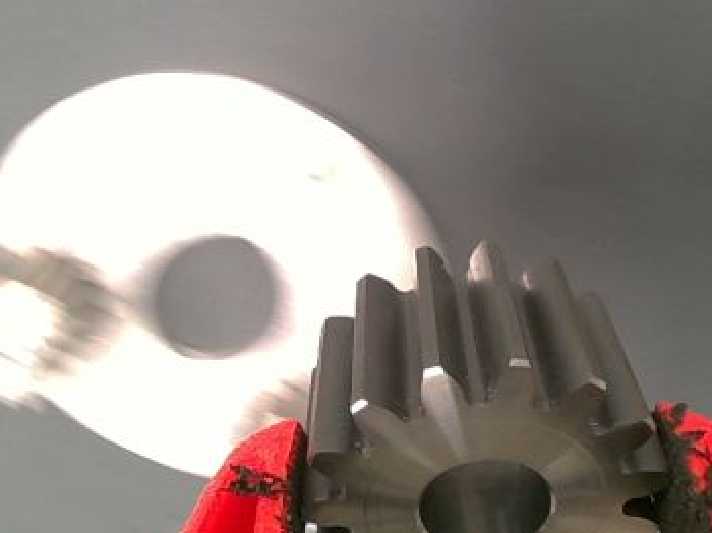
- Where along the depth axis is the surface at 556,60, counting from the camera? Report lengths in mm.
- It's roughly 218 mm from the lens.
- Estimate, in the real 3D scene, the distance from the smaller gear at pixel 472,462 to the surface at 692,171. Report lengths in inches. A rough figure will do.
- Approximately 7 in.
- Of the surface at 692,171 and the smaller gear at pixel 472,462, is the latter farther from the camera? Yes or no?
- no
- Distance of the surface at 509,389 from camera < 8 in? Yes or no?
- yes
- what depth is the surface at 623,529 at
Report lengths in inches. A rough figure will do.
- Close to 4 in.
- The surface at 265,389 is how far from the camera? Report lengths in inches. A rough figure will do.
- 10 in.
